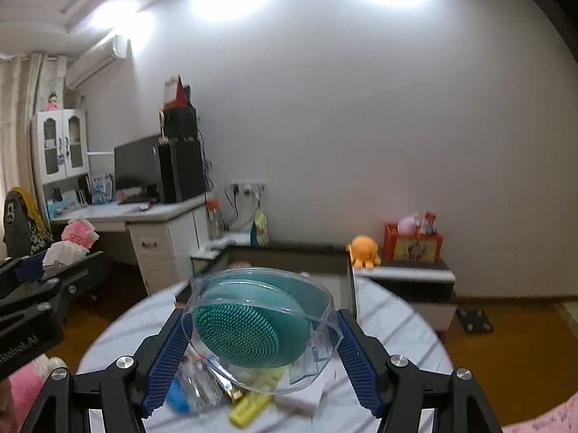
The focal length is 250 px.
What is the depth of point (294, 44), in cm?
110.1
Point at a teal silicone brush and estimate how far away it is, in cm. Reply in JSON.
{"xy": [245, 336], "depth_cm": 9.4}
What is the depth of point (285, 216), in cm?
155.0
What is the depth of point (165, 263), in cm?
129.0
